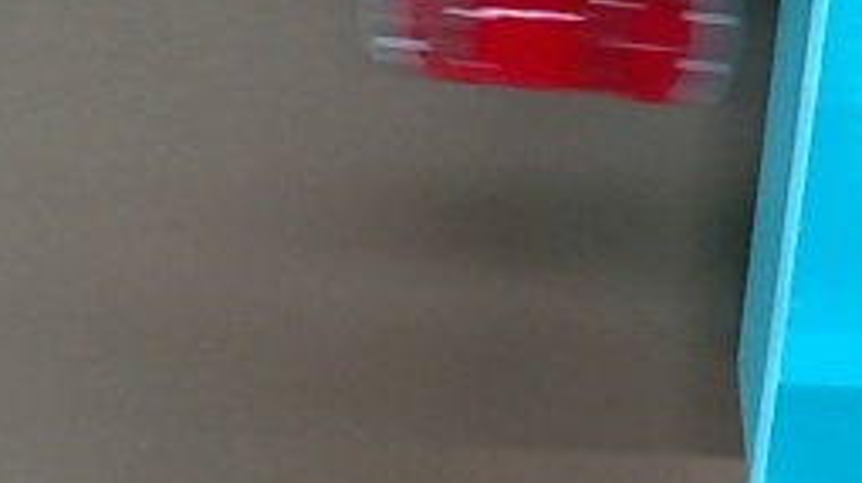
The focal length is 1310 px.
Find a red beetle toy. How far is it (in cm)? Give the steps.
Location: (468, 15)
Edge pixels: (361, 2), (738, 43)
Apparent size = √((738 − 361)² + (43 − 2)²) = 379 px
True size ≈ 13.3 cm
Depth = focal length × true size / apparent size = 1310 × 13.3 / 379 = 46.0 cm
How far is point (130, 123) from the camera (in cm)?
48.2
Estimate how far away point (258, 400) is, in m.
0.526
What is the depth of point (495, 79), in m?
0.440
